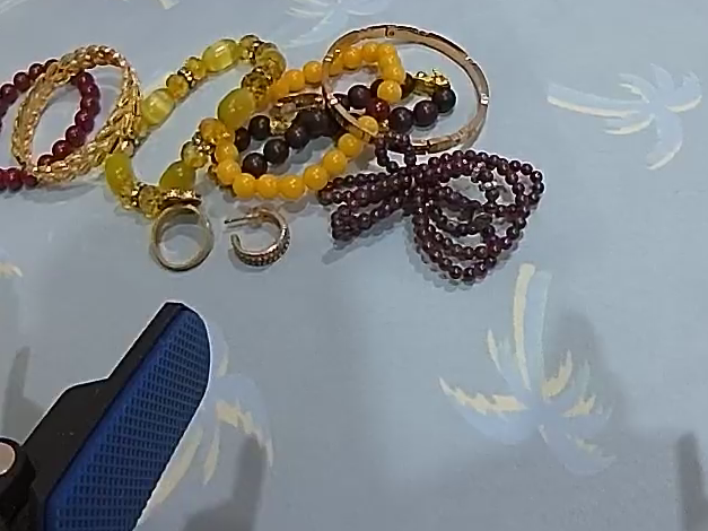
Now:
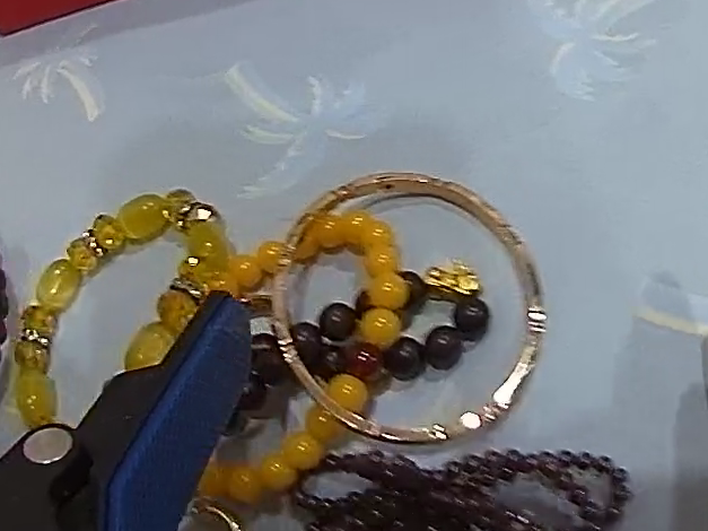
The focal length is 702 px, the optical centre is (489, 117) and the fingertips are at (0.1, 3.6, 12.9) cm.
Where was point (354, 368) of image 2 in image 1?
[371, 114]
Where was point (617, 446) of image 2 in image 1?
[535, 165]
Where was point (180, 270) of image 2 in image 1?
[247, 78]
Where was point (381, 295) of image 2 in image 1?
[390, 73]
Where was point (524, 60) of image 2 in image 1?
out of view
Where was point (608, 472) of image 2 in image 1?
[529, 173]
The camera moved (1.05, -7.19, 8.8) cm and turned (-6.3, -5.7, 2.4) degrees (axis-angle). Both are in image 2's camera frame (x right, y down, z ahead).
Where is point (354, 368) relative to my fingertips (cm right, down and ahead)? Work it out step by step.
In image 1: (371, 114)
Lens distortion: large, but it mostly cancels out here
Corrected for the turn = (371, 114) rotated by (6.3, 5.7, -2.4) degrees = (440, 40)
Shift in y = 40 - 368 = -328 px
Pixels from centre = 40 - 117 = -77 px
Depth = (focal length × move down - pixels from centre × move ahead) / shift = (702 × (-7.19) - (-77) × 8.8) / (-328) = (-5047.38 - (-677.6)) / (-328) = -4369.78 / (-328) = 13.3 cm
Right of the camera ≈ -2.7 cm
Down from the camera ≈ 5.1 cm
Offset = (right, down, depth) - fingertips = (-2.7, 5.1, 13.3) - (0.1, 3.6, 12.9) = (-2.8, 1.5, 0.4) cm
Between the fingers? maybe
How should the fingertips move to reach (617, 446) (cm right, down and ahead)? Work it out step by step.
In image 1: (535, 165)
Lens distortion: too large to triangulate
Depth by eye ≈ 12.1 cm
Right of the camera ≈ 2.4 cm
Down from the camera ≈ 6.2 cm
Offset = (right, down, depth) - fingertips = (2.4, 6.2, 12.1) - (0.1, 3.6, 12.9) = (2.3, 2.6, -0.8) cm
Between the fingers? no
